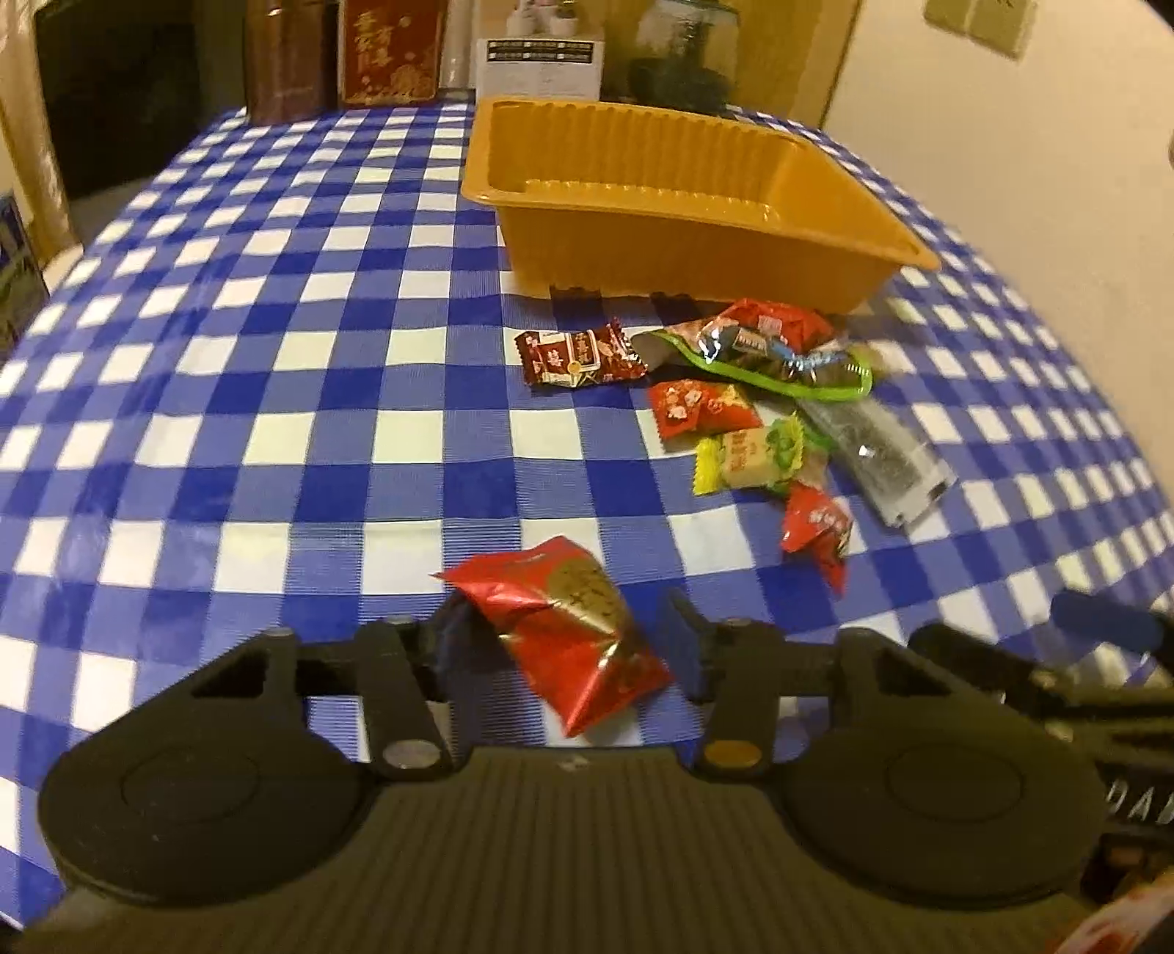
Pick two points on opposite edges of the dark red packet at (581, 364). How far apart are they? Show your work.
Real span ≈ 2.5 cm
Edges: (577, 331), (585, 385)
Apparent span = sqrt((585 - 577)^2 + (385 - 331)^2) = 55 px
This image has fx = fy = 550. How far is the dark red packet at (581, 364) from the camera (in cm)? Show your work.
Depth = focal length * real span / apparent span = 550 * 2.5 / 55 = 25.0 cm
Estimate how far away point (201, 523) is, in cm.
16.8
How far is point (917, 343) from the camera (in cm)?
30.9
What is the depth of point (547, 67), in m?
0.46
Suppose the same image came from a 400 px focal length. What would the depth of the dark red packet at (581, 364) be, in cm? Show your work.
Depth = focal length * real span / apparent span = 400 * 2.5 / 55 = 18.2 cm
